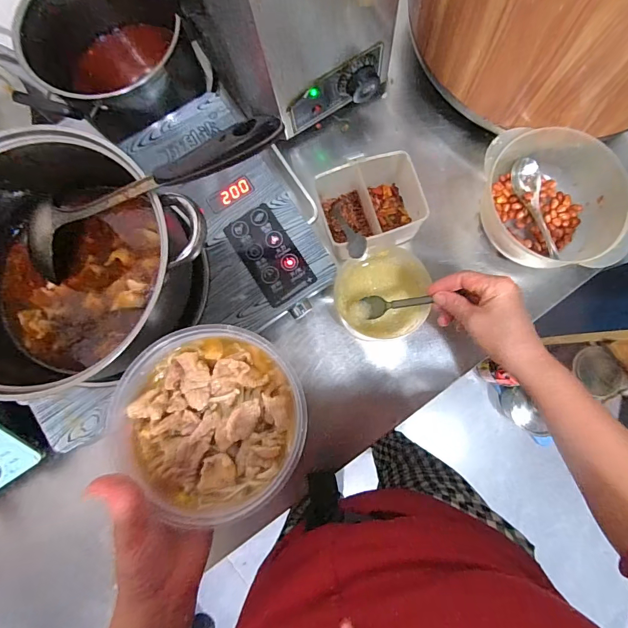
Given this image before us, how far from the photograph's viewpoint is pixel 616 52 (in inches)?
12.20

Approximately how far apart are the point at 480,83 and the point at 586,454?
397mm

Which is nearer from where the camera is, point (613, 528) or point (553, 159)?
point (613, 528)

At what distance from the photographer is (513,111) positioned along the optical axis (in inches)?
16.41

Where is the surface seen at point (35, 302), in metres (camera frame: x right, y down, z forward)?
(-0.296, -0.013, 0.448)

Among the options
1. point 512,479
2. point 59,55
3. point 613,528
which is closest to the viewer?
point 613,528

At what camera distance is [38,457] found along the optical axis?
0.478m

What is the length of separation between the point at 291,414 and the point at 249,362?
0.053 m

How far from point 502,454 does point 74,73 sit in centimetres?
141.5

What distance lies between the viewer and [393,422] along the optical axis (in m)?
0.474

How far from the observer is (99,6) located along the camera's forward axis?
510 mm

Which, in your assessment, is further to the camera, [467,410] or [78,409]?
[467,410]

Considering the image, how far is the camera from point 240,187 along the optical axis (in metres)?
0.467

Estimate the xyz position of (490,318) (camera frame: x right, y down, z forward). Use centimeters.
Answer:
(16.6, 0.4, 34.4)

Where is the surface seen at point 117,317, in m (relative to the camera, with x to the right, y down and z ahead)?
(-0.208, 0.003, 0.439)

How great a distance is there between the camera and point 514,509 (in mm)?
1213

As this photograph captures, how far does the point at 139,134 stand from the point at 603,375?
0.932 m

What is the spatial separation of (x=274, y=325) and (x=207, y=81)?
1.195 feet

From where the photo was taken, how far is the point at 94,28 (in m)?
0.520

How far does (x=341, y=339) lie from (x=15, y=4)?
54.6cm

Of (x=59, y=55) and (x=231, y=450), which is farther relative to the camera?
(x=59, y=55)

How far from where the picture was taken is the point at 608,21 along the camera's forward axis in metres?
0.286

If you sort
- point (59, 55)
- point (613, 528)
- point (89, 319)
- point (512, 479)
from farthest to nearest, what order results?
point (512, 479) > point (59, 55) > point (89, 319) > point (613, 528)
